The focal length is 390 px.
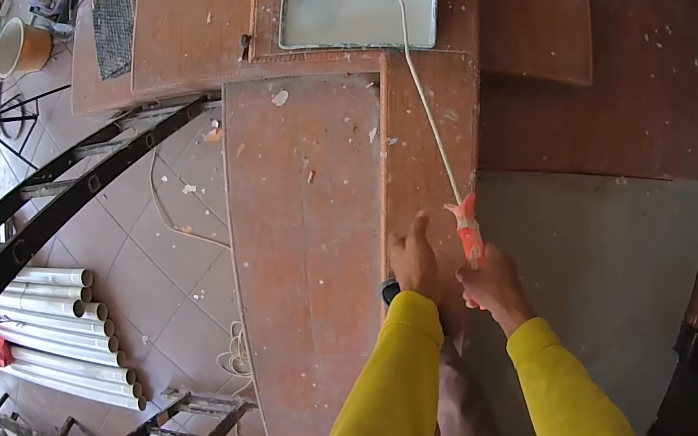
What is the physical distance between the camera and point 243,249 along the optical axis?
49.30 inches

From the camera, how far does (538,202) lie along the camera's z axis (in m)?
1.249

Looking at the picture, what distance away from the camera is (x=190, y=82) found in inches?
42.73

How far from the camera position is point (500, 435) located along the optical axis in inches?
20.26

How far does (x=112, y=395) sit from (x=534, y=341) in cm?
221.6

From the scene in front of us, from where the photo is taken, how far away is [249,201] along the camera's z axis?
3.987 ft

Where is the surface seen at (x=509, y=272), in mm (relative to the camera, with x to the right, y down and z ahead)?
(207, 70, 462)

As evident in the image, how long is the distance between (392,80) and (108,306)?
1759 millimetres

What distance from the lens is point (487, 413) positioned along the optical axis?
1.856 ft

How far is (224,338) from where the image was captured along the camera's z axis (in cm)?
159.9

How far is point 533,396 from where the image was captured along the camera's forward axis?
368 mm

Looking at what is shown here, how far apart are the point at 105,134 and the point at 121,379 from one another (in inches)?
51.16

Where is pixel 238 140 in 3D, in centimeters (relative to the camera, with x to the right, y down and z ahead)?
(-35.4, -24.6, 116.7)

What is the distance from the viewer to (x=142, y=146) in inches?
37.37

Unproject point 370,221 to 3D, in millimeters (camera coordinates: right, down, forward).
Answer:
(69, 12, 1214)

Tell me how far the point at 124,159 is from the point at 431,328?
87.7 centimetres
